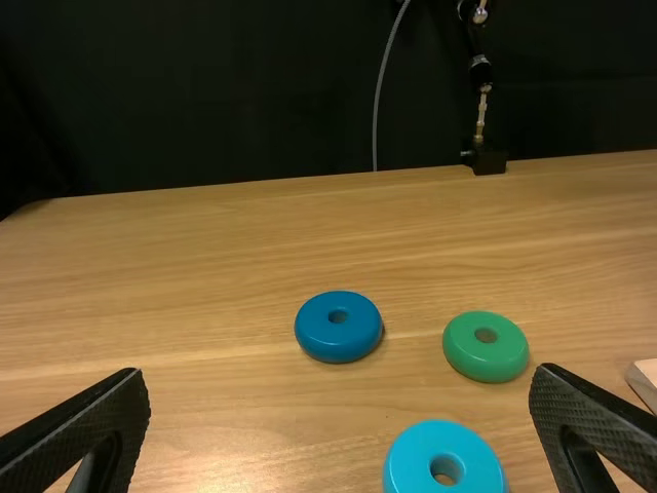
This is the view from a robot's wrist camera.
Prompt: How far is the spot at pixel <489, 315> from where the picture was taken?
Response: 29.9 centimetres

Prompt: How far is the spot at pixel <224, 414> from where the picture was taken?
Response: 25.9 centimetres

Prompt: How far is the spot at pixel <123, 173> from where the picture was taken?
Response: 66.2 centimetres

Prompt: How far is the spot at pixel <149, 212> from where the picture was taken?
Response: 53.4 centimetres

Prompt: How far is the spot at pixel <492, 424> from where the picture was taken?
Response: 24.3 centimetres

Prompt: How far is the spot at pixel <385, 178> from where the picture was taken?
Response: 59.1 centimetres

